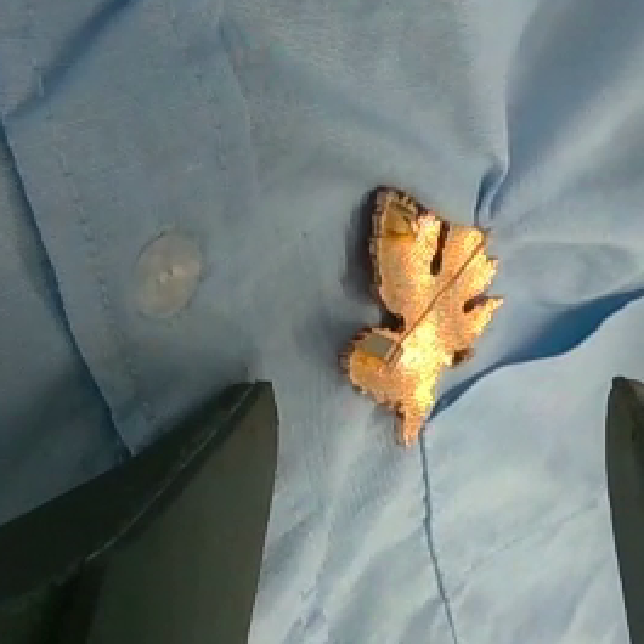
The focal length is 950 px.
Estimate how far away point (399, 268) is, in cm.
16.3
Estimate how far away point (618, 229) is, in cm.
20.6
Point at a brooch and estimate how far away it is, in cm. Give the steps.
Location: (421, 312)
Edges: (399, 440), (443, 220)
Size in pixels = sqrt((443 - 399)^2 + (440 - 220)^2) = 224 px
Real size ≈ 4.1 cm
Depth = focal length * real size / size in pixels = 950 * 4.1 / 224 = 17.4 cm
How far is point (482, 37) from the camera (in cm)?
16.1
